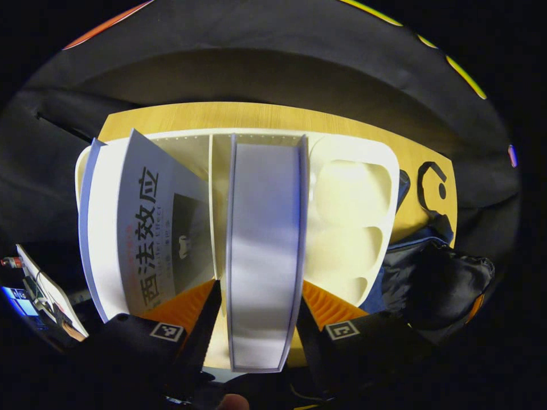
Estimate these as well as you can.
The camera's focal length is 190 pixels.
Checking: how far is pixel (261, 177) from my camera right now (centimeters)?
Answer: about 10 cm
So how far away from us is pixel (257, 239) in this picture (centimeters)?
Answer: about 10 cm
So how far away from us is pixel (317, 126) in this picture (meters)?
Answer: about 0.34 m
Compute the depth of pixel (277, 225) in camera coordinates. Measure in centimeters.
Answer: about 10 cm
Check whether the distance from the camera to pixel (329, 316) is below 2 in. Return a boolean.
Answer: false
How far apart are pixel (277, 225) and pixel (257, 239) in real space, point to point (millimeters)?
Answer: about 14 mm
